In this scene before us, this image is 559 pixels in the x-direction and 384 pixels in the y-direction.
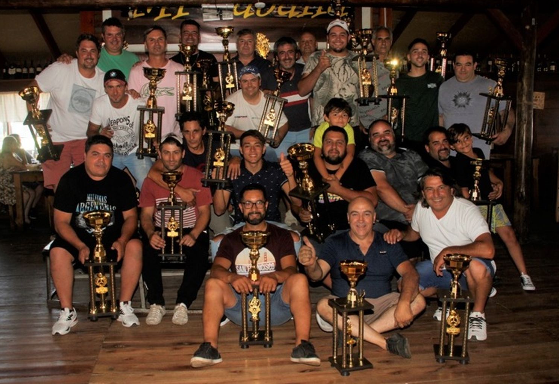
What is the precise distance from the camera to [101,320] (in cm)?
471

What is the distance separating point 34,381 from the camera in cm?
369

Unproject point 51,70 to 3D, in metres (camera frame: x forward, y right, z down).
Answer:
(5.80, -2.04, -1.09)

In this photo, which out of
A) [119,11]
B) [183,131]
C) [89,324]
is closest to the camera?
[89,324]

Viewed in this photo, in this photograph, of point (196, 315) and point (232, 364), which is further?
point (196, 315)

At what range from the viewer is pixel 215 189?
205 inches

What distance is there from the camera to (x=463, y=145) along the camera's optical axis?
5657 mm

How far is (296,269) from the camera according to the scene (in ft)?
13.9

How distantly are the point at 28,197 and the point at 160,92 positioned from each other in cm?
462

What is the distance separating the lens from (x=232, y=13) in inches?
345

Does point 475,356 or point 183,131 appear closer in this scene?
point 475,356

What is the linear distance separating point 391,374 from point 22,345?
241cm

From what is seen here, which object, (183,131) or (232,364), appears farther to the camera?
(183,131)

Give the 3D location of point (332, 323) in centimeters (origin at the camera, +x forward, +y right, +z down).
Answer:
(392, 32, 79)

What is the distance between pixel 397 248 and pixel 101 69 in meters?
3.41

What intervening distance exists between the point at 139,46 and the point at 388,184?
489 cm

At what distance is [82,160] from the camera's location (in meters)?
5.90

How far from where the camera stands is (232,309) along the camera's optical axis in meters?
4.21

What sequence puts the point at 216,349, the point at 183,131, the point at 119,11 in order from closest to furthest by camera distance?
the point at 216,349 < the point at 183,131 < the point at 119,11

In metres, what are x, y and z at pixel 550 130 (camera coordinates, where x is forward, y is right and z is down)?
(12.24, 5.11, -1.16)

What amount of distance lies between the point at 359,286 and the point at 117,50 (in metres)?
3.40

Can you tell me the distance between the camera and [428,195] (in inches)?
176

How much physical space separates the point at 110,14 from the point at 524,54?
5380 millimetres
